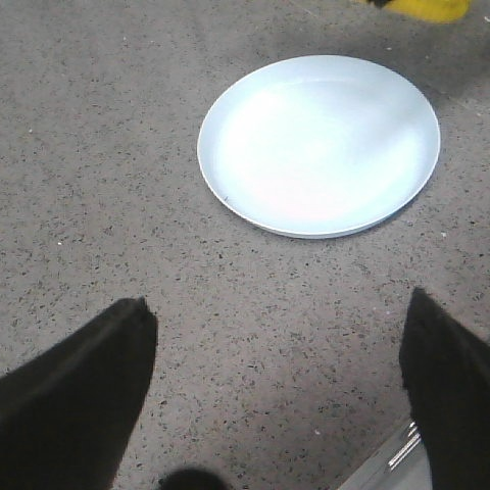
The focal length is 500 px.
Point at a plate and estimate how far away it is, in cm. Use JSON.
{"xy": [316, 145], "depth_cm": 40.0}
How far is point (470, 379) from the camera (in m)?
0.09
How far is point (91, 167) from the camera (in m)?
0.41
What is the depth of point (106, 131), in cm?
43.8
